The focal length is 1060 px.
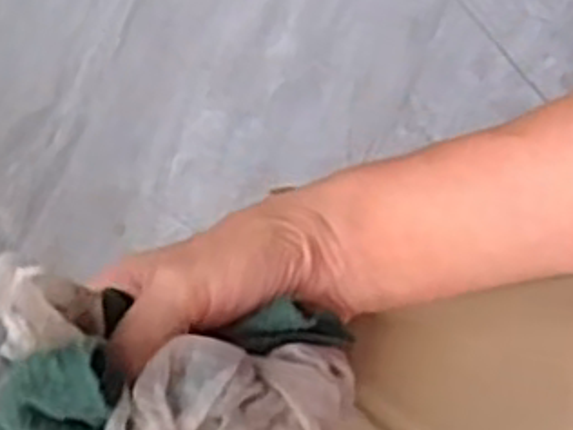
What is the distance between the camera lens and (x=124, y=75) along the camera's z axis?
3.570ft

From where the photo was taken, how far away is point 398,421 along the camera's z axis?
0.495m

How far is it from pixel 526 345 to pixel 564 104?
0.379 ft

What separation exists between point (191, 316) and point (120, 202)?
66.8 cm

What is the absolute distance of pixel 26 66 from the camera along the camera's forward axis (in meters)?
1.148

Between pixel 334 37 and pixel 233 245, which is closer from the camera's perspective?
pixel 233 245

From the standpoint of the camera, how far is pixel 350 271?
1.442ft

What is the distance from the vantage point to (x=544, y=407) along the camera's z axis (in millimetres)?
483

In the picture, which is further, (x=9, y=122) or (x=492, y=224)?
(x=9, y=122)

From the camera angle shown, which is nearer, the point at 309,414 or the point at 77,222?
the point at 309,414

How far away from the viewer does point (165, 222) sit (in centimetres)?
104.1

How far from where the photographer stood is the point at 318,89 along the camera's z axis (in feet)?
3.550

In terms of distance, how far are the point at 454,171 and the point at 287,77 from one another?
0.662 metres

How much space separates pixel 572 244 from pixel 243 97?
0.675 metres

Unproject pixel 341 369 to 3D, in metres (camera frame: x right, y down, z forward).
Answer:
(0.022, 0.060, 0.419)

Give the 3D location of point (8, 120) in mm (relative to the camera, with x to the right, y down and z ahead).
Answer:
(-276, -96, 1106)

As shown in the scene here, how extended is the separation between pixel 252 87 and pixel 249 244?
0.673 m

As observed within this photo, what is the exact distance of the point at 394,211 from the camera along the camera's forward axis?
17.17 inches

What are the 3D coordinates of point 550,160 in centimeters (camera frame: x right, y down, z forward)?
(10.7, -2.2, 42.4)

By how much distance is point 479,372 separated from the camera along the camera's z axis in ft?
1.571

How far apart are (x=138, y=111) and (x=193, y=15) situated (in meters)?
0.117
